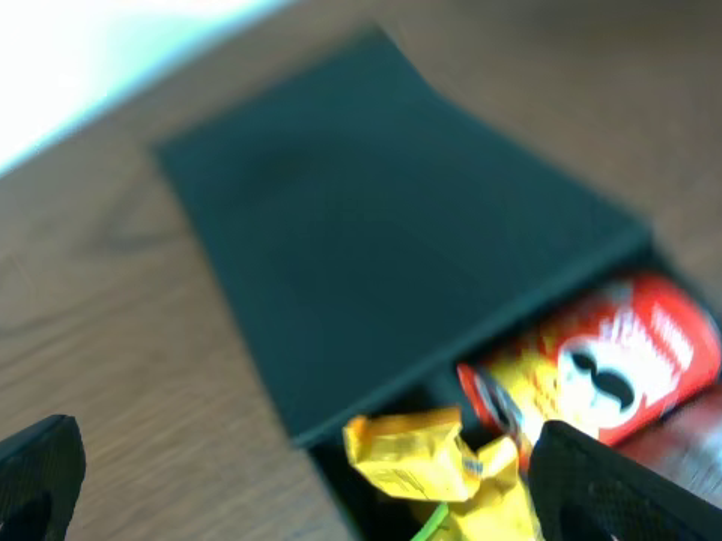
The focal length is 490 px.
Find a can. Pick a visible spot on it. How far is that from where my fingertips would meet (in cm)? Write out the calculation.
Where the fingertips would meet: pixel (298, 443), depth ≈ 9.5 cm
Can: pixel (621, 355), depth ≈ 22.6 cm
Ahead = object depth − fingertip depth = 22.6 − 9.5 = 13.1 cm
Right of the fingertips ≈ 14.9 cm
Down from the fingertips ≈ 0.6 cm
Straight-line distance = √(ahead² + right² + down²) = √(13.1² + 14.9² + 0.6²) = 19.8 cm
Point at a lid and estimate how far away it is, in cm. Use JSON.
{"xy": [394, 233], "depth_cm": 27.9}
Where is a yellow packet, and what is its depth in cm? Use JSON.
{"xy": [408, 453], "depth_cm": 22.5}
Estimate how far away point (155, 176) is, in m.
0.359
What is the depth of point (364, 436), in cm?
23.9
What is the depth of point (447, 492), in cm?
23.6
